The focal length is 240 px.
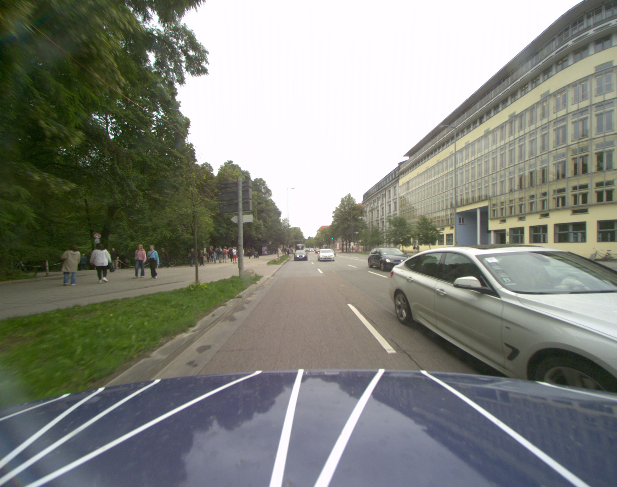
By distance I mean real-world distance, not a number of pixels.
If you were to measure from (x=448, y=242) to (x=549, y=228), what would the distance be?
16980 millimetres

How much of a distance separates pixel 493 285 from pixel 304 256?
27.2 m

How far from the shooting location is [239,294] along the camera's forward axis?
8088mm

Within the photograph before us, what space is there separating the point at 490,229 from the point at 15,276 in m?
44.2

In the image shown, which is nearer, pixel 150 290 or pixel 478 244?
pixel 150 290

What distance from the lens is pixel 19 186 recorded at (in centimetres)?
311

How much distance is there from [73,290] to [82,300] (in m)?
2.65

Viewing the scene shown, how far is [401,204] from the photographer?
201ft

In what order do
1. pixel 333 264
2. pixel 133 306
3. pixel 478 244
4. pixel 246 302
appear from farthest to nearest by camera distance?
pixel 478 244 > pixel 333 264 > pixel 246 302 > pixel 133 306

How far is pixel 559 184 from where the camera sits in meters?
24.5

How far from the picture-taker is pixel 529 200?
27515mm

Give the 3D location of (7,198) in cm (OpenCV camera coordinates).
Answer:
(-423, -62, 324)

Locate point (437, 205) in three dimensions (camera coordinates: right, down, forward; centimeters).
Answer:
(2373, -699, 4513)

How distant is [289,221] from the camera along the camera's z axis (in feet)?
132

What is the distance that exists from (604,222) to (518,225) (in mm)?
6979

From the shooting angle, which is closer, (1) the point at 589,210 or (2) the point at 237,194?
(2) the point at 237,194

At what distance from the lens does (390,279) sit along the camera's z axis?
5194 mm

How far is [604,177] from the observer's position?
21803mm

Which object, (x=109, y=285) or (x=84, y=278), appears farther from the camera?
(x=84, y=278)

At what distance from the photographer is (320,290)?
943cm

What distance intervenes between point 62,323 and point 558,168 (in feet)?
135

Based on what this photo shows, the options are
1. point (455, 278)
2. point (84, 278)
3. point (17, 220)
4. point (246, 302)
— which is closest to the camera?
point (455, 278)

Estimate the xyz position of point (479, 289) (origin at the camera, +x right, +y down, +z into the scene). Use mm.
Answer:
(2452, 667, 3494)
